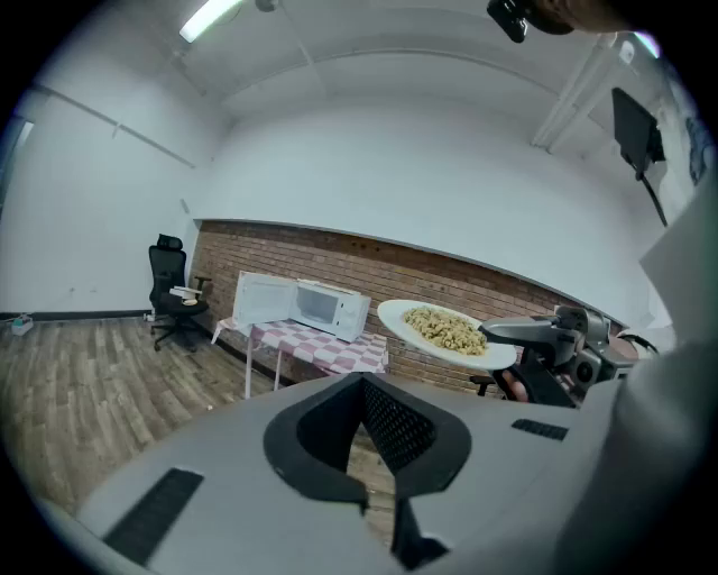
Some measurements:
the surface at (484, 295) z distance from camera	109.4 centimetres.
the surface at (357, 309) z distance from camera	88.1 centimetres.
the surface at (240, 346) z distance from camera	159.7 centimetres.
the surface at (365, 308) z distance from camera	101.8 centimetres.
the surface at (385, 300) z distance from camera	124.6 centimetres.
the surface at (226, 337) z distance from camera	164.6 centimetres.
